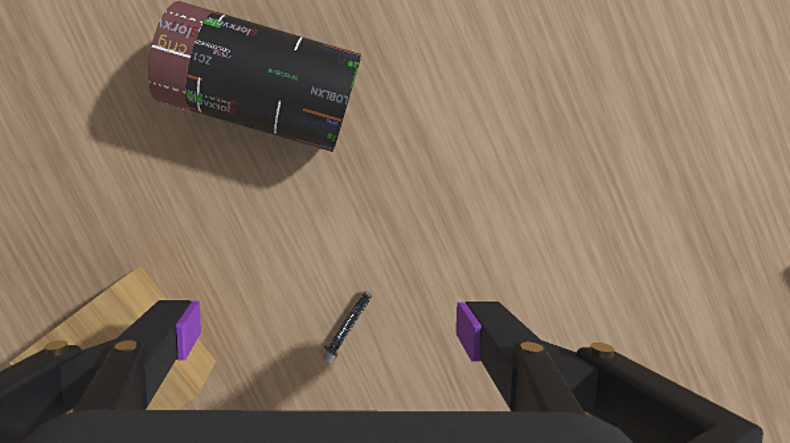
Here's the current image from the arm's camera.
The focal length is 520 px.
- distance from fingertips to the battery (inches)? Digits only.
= 2.9
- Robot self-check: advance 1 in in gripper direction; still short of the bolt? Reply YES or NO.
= YES.
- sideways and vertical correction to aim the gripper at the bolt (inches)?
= right: 0.3 and down: 0.9
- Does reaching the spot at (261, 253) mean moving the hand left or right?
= left
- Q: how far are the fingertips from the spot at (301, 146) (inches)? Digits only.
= 2.7
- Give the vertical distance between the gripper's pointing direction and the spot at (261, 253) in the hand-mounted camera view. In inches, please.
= up: 0.2
